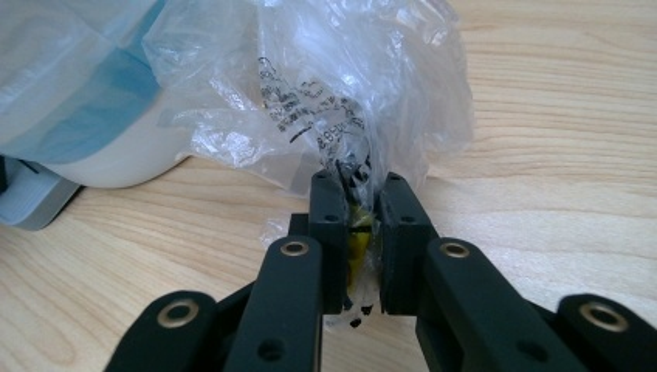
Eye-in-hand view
Roughly how much farther back than the surface at (76, 70) is the surface at (513, 197), in inches? Leave out the unit. -> 0.9
How far does the surface at (505, 55) lie from the point of view of this shot, in inches? Leave out the unit. -> 6.9
Which of these two is further from the camera: the surface at (470, 45), the surface at (79, 335)? -> surface at (470, 45)
Measure how far the surface at (470, 45) and the surface at (76, 70) are from each other. Report lengths in inches. Leave out the unit. -> 7.1
